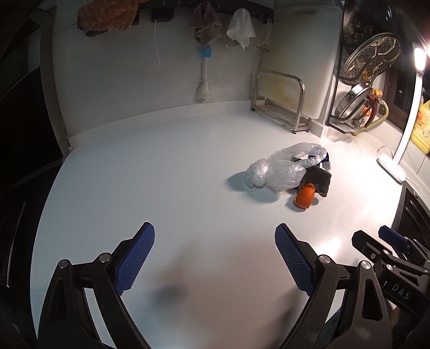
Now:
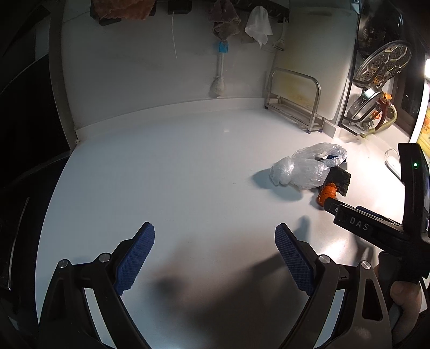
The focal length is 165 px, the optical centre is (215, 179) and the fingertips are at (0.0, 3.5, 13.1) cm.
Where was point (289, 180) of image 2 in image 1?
[263, 182]
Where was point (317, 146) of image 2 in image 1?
[295, 147]
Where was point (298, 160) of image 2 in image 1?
[272, 162]
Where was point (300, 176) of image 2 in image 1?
[275, 178]
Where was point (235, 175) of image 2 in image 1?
[213, 178]
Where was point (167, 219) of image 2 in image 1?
[157, 221]
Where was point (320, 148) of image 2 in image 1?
[298, 149]
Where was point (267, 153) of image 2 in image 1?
[248, 156]
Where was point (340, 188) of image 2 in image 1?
[319, 188]
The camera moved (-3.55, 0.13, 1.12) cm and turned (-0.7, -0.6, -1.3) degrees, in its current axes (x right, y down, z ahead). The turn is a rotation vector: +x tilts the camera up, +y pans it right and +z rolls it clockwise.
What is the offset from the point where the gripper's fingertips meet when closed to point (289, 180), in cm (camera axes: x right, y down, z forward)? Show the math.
In image 1: (263, 182)
Lens distortion: too large to triangulate
Depth ~ 23.1 cm
Right of the camera ~ 11.1 cm
Down from the camera ~ 0.1 cm
Offset = (right, down, depth) - fingertips = (11.1, 0.1, 23.1) - (0.0, 3.5, 13.1) = (11.1, -3.4, 10.0) cm
Between the fingers? no
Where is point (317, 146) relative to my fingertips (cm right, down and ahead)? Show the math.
In image 1: (295, 147)
Lens distortion: too large to triangulate
Depth ~ 24.2 cm
Right of the camera ~ 17.8 cm
Down from the camera ~ -5.7 cm
Offset = (right, down, depth) - fingertips = (17.8, -5.7, 24.2) - (0.0, 3.5, 13.1) = (17.8, -9.2, 11.1) cm
Between the fingers? no
